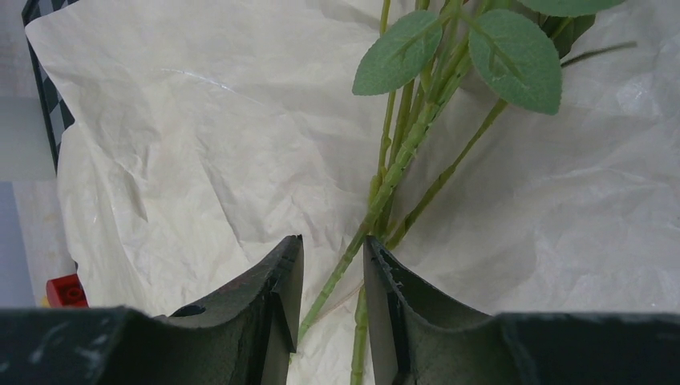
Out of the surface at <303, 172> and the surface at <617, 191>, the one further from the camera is the surface at <303, 172>.
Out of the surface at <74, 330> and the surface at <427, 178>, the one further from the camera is the surface at <427, 178>.
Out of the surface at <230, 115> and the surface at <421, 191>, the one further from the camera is the surface at <230, 115>.
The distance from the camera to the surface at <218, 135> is 196 millimetres.
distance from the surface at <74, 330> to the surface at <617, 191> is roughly 147 millimetres
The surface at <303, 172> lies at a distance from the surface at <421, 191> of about 61 millimetres.
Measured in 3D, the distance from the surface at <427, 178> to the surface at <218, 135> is 119 millimetres.
